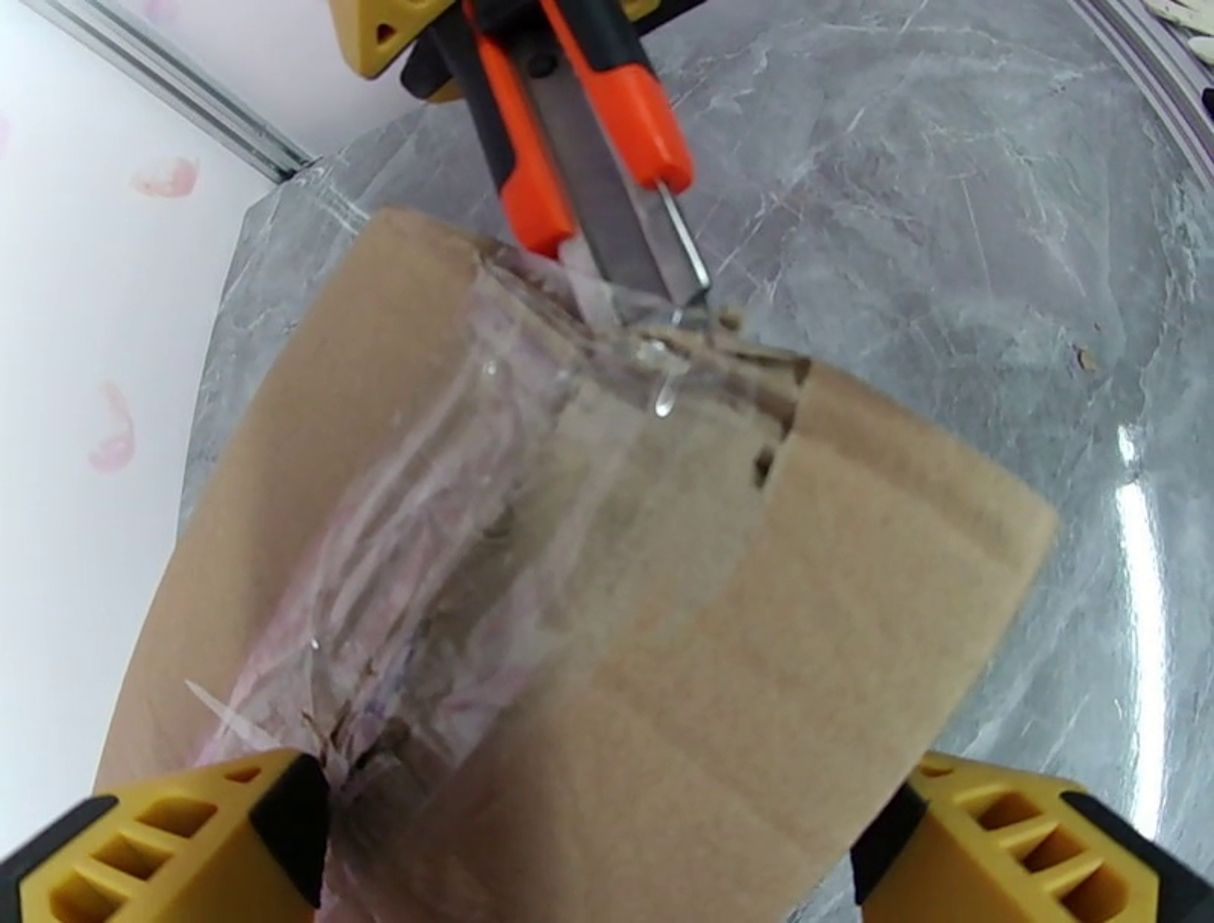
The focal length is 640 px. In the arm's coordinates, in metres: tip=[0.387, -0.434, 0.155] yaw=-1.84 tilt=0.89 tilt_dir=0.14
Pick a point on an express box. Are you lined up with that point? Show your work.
Express box: at (651, 638)
Where the gripper would land if lowered vertically: (771, 721)
Gap right in the picture ~ 0.017 m, after correcting for the viewing angle (in raw pixels, the point is left of the landing spot)
Gap up in the picture ~ 0.022 m
Picture right, in the arm's axes = (cos(yaw), sin(yaw)) = (cos(-1.84), sin(-1.84)) = (-0.266, -0.964)
Picture up, in the arm's axes = (-sin(yaw), cos(yaw)) = (0.964, -0.266)
Move = gap right * picture right + gap up * picture up = 0.017 * (-0.266, -0.964) + 0.022 * (0.964, -0.266) = (0.017, -0.022) m
Goal = tip + move = (0.387, -0.434) + (0.017, -0.022) = (0.404, -0.456) m
Distance to move = sqrt(0.017**2 + (-0.022)**2) = 0.028 m
Lined up (within 0.02 m)? 0.028 >= 0.02, so no
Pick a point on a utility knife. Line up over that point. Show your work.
Utility knife: at (600, 146)
Where the gripper would land if lowered vertically: (771, 721)
Gap right in the picture ~ 0.012 m, after correcting for the viewing angle (in raw pixels, the point is left of the landing spot)
Gap up in the picture ~ 0.095 m
Picture right, in the arm's axes = (cos(yaw), sin(yaw)) = (cos(-1.84), sin(-1.84)) = (-0.266, -0.964)
Picture up, in the arm's axes = (-sin(yaw), cos(yaw)) = (0.964, -0.266)
Move = gap right * picture right + gap up * picture up = 0.012 * (-0.266, -0.964) + 0.095 * (0.964, -0.266) = (0.088, -0.037) m
Goal = tip + move = (0.387, -0.434) + (0.088, -0.037) = (0.475, -0.471) m
Distance to move = sqrt(0.088**2 + (-0.037)**2) = 0.095 m
Lined up before moving (within 0.02 m)? 0.095 >= 0.02, so no
